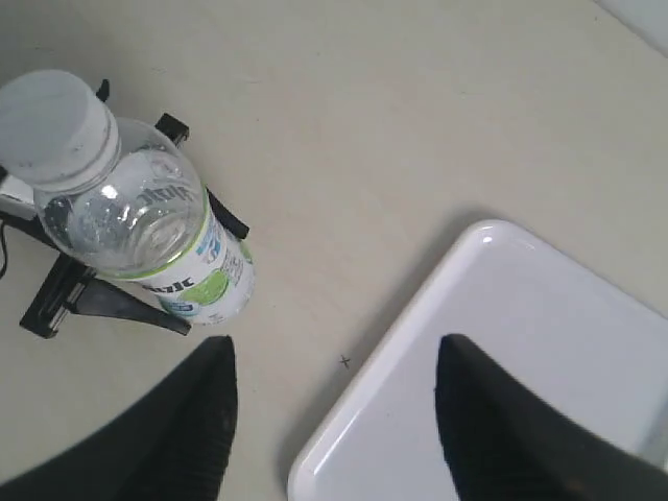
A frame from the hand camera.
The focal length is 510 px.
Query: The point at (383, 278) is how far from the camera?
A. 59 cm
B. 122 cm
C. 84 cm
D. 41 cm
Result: D
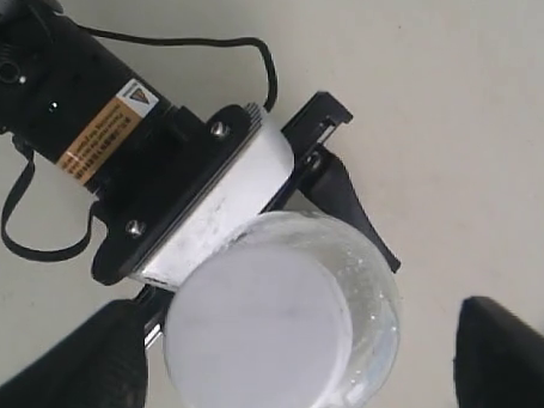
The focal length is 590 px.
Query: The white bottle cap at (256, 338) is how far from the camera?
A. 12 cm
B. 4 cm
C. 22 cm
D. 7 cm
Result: A
